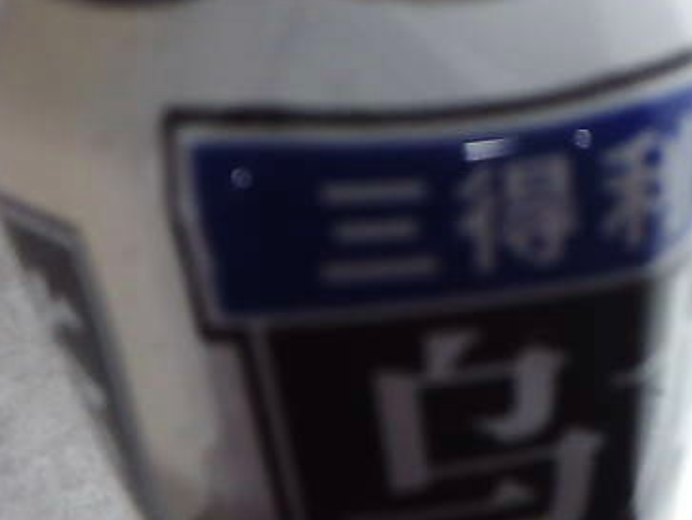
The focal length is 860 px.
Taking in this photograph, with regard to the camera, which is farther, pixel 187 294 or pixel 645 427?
pixel 645 427

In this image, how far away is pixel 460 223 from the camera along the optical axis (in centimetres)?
7.8

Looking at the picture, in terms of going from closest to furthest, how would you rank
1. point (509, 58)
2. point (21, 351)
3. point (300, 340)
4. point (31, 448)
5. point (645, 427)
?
point (300, 340) < point (509, 58) < point (645, 427) < point (21, 351) < point (31, 448)

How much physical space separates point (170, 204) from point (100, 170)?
0.017 meters

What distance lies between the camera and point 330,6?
0.323 feet

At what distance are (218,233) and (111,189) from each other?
23mm

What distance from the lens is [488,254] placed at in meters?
0.088

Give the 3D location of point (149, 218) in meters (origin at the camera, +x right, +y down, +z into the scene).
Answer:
(-0.016, -0.003, 0.073)

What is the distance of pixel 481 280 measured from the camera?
117mm

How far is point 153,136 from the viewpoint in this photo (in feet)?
0.271

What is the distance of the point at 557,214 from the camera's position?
0.284 feet

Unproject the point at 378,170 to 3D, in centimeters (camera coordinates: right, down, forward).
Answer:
(0.2, -0.6, 5.9)

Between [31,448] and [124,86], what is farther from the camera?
[31,448]

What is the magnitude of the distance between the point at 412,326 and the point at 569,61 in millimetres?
115

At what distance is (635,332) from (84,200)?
0.133 m

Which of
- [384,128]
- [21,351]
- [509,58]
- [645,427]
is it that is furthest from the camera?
[21,351]

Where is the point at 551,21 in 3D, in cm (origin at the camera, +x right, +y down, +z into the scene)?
(5.8, -6.7, 24.1)

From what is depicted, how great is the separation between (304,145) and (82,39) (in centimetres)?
4.4

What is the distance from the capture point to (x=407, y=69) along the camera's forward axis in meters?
0.098

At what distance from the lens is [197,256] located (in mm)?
63

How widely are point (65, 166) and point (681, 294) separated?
20.8cm

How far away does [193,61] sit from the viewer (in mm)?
90

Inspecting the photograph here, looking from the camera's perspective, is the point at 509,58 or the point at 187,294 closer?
the point at 187,294
